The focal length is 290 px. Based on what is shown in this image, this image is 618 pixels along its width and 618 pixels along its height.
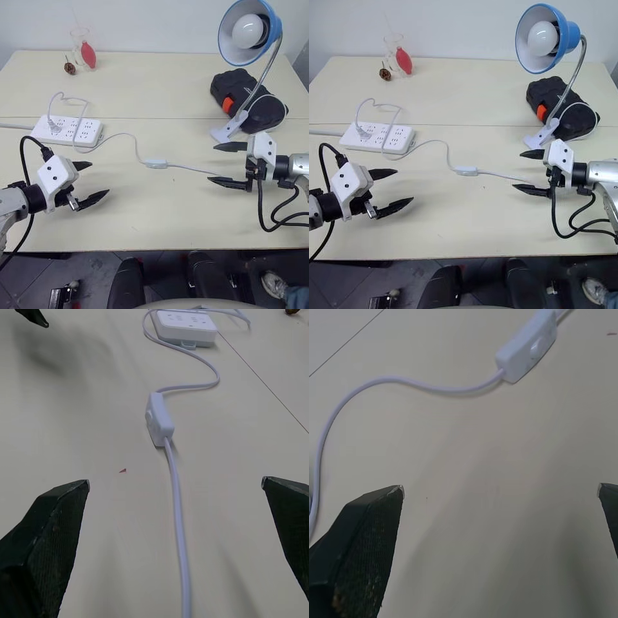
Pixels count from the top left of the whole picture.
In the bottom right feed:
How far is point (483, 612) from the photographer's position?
13.5 cm

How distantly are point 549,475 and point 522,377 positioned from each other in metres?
0.084

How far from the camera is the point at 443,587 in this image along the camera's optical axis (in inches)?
5.74

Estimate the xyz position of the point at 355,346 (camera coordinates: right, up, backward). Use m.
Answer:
(-0.109, 0.119, -0.295)

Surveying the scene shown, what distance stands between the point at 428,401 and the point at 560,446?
0.349 feet

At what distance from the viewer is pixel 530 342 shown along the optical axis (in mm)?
197

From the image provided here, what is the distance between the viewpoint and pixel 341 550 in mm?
63

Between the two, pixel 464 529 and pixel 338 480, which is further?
pixel 338 480

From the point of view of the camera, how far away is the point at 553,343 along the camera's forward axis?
21.9cm

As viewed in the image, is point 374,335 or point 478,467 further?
point 374,335

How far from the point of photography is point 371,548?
0.074 m

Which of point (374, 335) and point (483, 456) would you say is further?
point (374, 335)

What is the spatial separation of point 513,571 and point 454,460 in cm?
8.0

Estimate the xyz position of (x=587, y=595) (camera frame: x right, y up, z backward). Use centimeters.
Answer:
(5.3, -5.7, -11.9)

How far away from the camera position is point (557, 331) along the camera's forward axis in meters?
0.225

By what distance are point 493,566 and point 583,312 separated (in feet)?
0.690

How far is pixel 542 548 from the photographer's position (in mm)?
144
